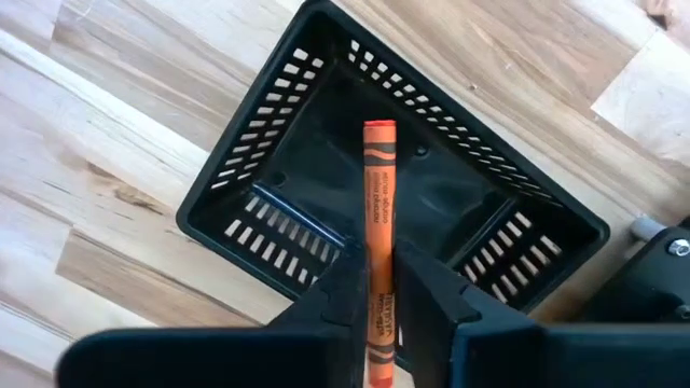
Q: Tell me how to nudge the arm so it's aiming right at the orange crayon @ (380, 194). No need to be exact. Write numbers in words.
A: Zero centimetres to the left, two centimetres up.
Q: Find the distance between the orange crayon @ (380, 194) and the camera. No need to be exact. Write numbers in words.
A: Nine centimetres.
